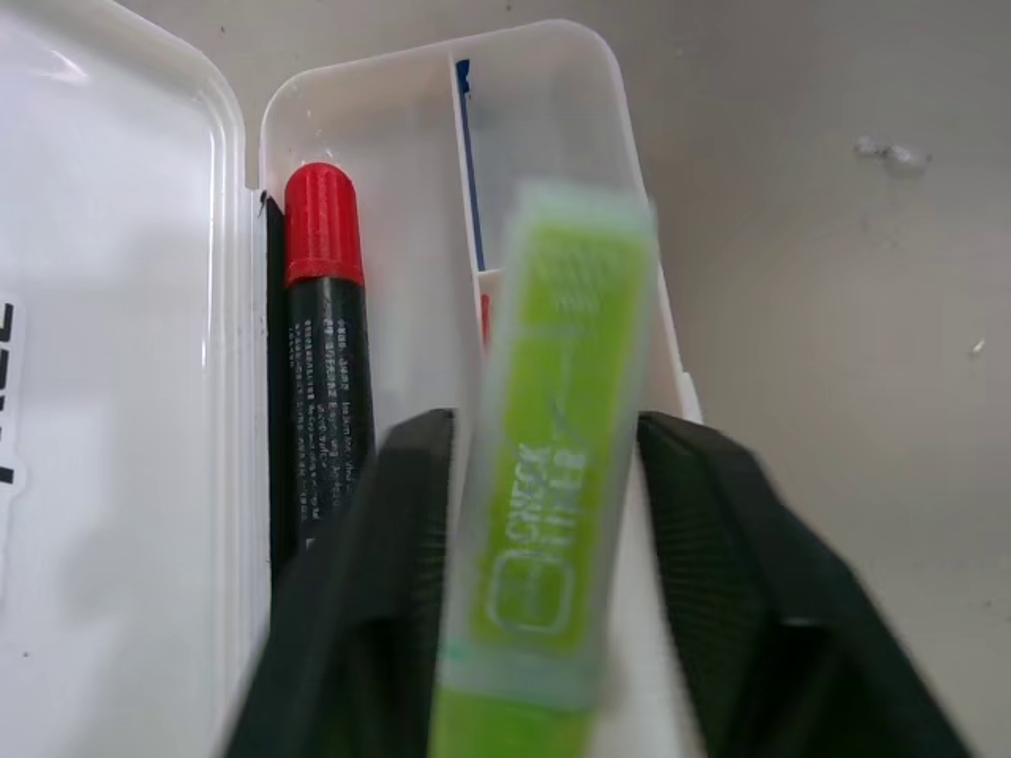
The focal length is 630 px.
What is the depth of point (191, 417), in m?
0.12
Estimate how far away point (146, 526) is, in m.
0.11
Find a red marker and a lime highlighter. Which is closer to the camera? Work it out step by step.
Red marker: pixel (319, 363), depth ≈ 12.9 cm
Lime highlighter: pixel (556, 458), depth ≈ 9.3 cm
Comparison: 9.3 < 12.9
Answer: lime highlighter
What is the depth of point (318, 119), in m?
0.17
